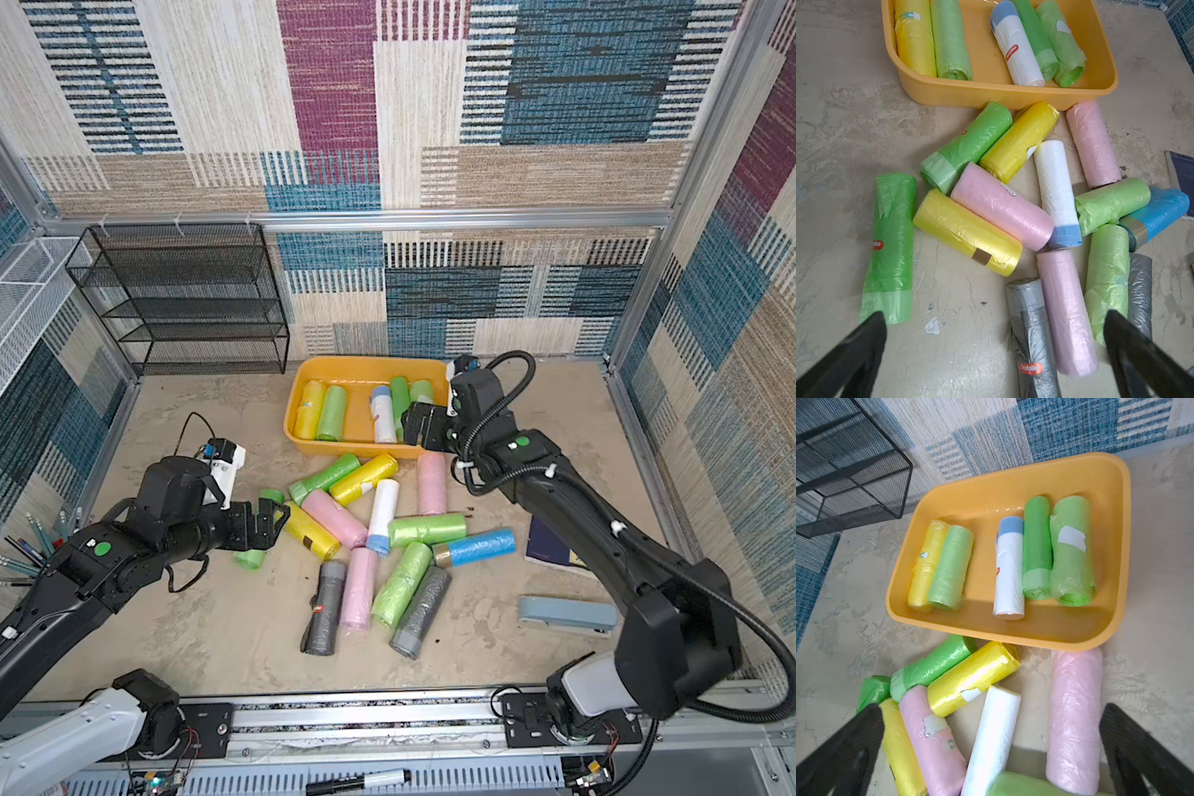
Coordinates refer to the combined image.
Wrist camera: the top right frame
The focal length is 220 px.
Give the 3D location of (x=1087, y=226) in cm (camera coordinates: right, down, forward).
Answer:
(12.5, 3.4, 30.3)

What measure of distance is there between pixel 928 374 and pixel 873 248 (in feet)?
0.465

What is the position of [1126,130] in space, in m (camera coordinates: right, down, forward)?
(0.258, -0.127, 0.432)

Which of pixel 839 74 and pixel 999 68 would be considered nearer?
pixel 839 74

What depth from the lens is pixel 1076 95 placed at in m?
0.323

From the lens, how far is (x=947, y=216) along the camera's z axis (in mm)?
246

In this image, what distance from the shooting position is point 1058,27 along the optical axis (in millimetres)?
371

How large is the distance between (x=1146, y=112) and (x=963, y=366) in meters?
0.540

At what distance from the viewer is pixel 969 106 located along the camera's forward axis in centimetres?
32.2

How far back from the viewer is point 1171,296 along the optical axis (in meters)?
0.365

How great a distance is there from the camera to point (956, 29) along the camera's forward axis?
30.7 cm

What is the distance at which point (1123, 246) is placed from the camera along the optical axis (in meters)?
0.303

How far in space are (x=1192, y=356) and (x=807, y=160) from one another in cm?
59.6

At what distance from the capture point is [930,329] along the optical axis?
25.6cm

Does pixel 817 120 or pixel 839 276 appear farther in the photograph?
pixel 817 120

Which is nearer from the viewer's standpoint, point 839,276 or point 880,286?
point 880,286

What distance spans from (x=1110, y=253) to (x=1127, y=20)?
1.845 ft

